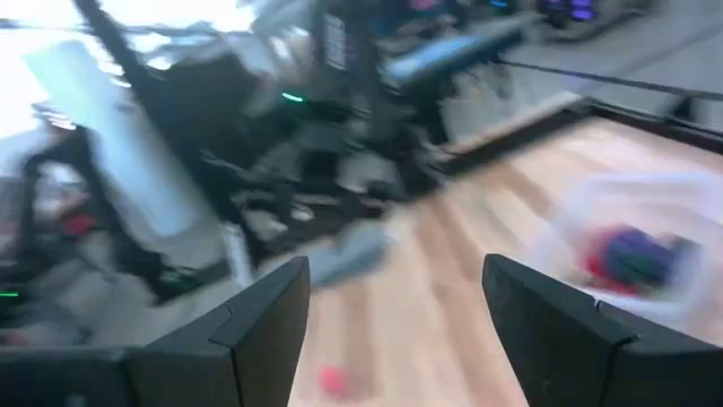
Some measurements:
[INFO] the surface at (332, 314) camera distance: 0.54 m
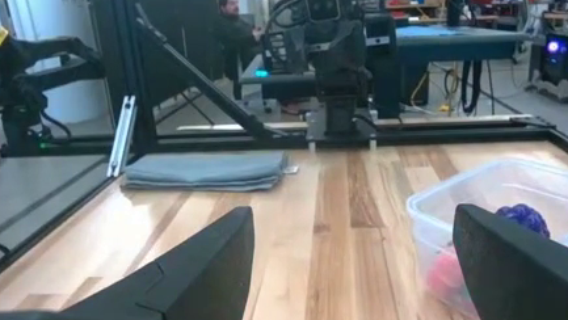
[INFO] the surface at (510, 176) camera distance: 0.43 m
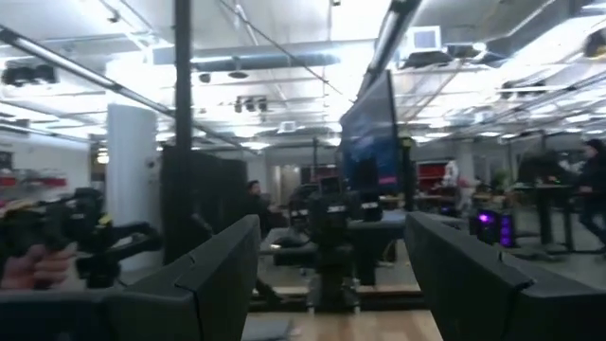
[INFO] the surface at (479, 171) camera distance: 5.17 m
